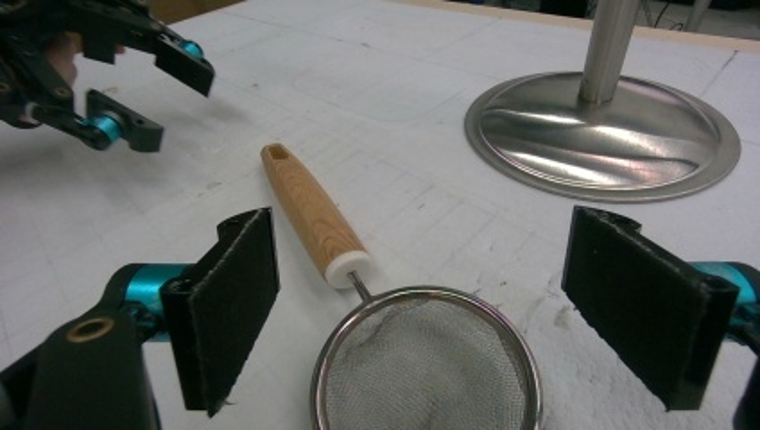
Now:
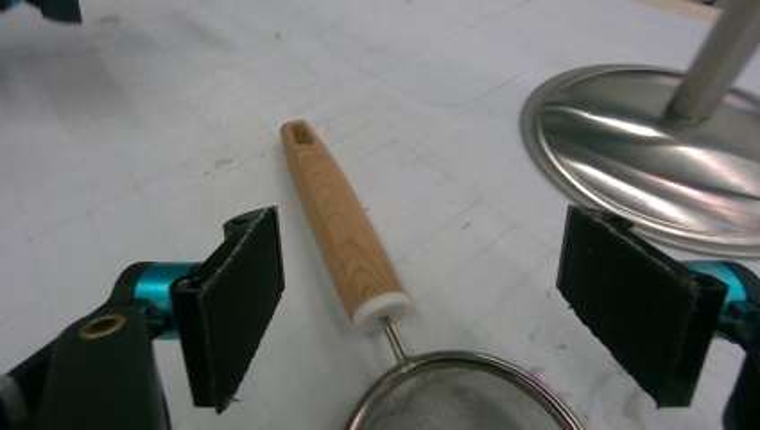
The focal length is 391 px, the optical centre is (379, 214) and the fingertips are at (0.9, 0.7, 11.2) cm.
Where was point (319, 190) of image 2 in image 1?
[294, 188]
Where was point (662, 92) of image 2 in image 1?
[573, 86]
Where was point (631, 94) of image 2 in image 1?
[549, 90]
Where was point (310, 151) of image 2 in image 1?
[286, 163]
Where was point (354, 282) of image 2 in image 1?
[324, 248]
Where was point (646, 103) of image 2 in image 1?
[561, 95]
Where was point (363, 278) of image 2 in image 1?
[331, 243]
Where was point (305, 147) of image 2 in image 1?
[281, 161]
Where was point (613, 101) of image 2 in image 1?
[535, 98]
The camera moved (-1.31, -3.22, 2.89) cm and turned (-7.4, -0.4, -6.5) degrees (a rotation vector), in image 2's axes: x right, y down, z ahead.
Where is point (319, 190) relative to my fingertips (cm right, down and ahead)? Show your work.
In image 1: (294, 188)
Lens distortion: small
With the camera's turn undone = (294, 188) rotated by (7.4, 0.4, 6.5) degrees = (302, 127)
Disparity in y = 127 - 190 = -63 px
Pixels from centre = 127 - 214 = -87 px
Depth = (focal length * move down - pixels from centre * move ahead) / disparity = (391 * (-3.22) - (-87) * 2.89) / (-63) = (-1259.02 - (-251.43)) / (-63) = -1007.59 / (-63) = 16.0 cm
Right of the camera = (x - centre x) * depth / focal length = (319 - 379) * 16.0 / 391 = -2.5 cm
Down from the camera = (y - centre y) * depth / focal length = (190 - 214) * 16.0 / 391 = -1.0 cm
From the fingertips = (right, down, depth) - fingertips = (-2.5, -1.0, 16.0) - (0.9, 0.7, 11.2) = (-3.4, -1.7, 4.8) cm
Between the fingers? no
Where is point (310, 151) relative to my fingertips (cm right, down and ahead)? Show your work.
In image 1: (286, 163)
Lens distortion: small
With the camera's turn undone = (286, 163) rotated by (7.4, 0.4, 6.5) degrees = (296, 100)
Disparity in y = 100 - 151 = -51 px
Pixels from centre = 100 - 214 = -114 px
Depth = (focal length * move down - pixels from centre * move ahead) / disparity = (391 * (-3.22) - (-114) * 2.89) / (-51) = (-1259.02 - (-329.46)) / (-51) = -929.56 / (-51) = 18.2 cm
Right of the camera = (x - centre x) * depth / focal length = (310 - 379) * 18.2 / 391 = -3.2 cm
Down from the camera = (y - centre y) * depth / focal length = (151 - 214) * 18.2 / 391 = -2.9 cm
From the fingertips = (right, down, depth) - fingertips = (-3.2, -2.9, 18.2) - (0.9, 0.7, 11.2) = (-4.1, -3.6, 7.0) cm
Between the fingers? no
